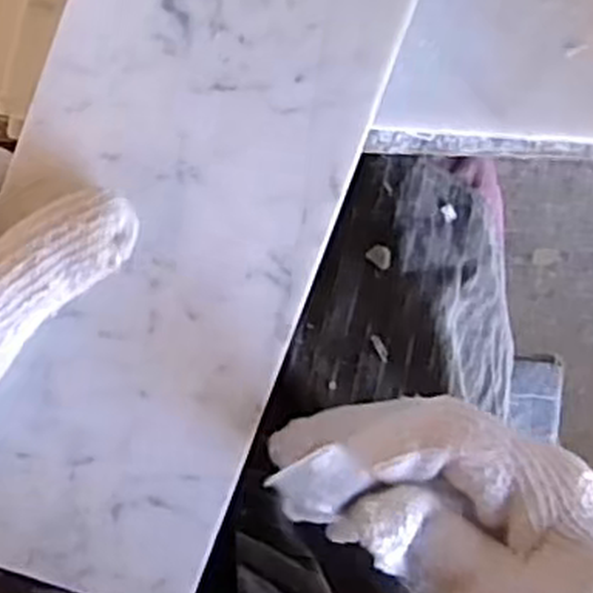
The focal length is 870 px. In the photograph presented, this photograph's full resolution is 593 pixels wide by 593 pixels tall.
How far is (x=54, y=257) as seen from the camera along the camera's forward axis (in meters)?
0.248

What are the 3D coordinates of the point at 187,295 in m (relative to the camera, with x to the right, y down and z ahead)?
(-0.035, -0.001, 0.278)

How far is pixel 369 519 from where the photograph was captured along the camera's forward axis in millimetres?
280

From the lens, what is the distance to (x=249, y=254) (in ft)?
0.908

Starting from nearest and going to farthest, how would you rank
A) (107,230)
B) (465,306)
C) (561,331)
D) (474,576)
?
(107,230) < (474,576) < (465,306) < (561,331)

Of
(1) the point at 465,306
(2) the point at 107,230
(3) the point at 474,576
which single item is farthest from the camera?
(1) the point at 465,306

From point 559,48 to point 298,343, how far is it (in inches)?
6.41

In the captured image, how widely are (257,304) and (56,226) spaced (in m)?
0.070

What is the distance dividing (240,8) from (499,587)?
189mm

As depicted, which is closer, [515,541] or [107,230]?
[107,230]

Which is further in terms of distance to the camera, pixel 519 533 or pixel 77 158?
pixel 519 533

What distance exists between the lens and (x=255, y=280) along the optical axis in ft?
0.916

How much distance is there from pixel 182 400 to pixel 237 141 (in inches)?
3.33

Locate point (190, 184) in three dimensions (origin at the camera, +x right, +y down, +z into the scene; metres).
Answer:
(-0.033, -0.035, 0.270)

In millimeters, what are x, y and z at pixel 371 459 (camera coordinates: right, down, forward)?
(21, 48, 284)

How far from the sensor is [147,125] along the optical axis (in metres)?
0.264

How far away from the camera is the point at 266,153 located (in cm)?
27.2

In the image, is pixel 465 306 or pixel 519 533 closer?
pixel 519 533

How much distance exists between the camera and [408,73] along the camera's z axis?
11.93 inches

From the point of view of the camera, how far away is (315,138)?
275 mm

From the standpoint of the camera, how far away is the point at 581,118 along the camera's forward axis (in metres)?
0.318

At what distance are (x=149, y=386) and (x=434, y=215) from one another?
18.7cm

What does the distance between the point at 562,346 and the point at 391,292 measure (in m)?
0.839
